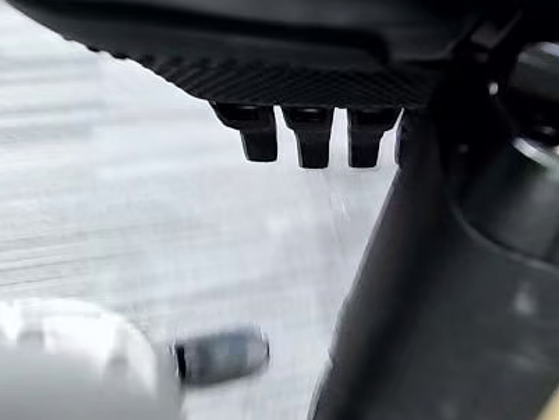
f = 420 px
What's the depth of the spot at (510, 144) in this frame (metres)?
approximately 0.044 meters
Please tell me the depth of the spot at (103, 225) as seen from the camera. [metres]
approximately 0.639 meters
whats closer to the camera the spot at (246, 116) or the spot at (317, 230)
the spot at (246, 116)
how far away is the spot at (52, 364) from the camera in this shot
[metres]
approximately 0.196 meters
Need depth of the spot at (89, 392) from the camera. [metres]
approximately 0.195 meters
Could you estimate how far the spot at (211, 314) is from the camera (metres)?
approximately 0.593 meters
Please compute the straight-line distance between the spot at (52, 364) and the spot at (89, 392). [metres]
approximately 0.019 meters
